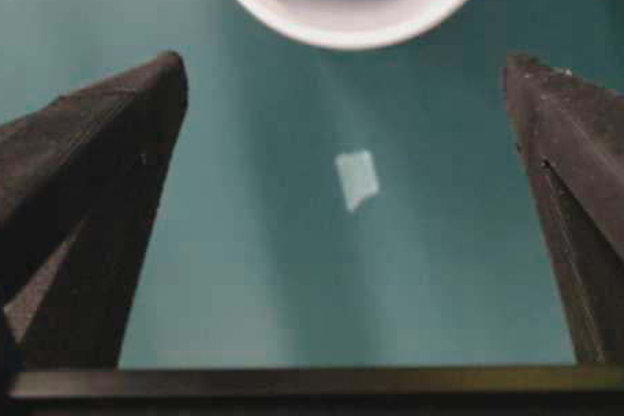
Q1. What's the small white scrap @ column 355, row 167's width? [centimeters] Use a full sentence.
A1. Side to side, the width of the small white scrap @ column 355, row 167 is about 1.3cm.

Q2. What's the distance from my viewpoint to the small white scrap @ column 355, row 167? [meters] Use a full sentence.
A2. The small white scrap @ column 355, row 167 is at a depth of 0.306m.

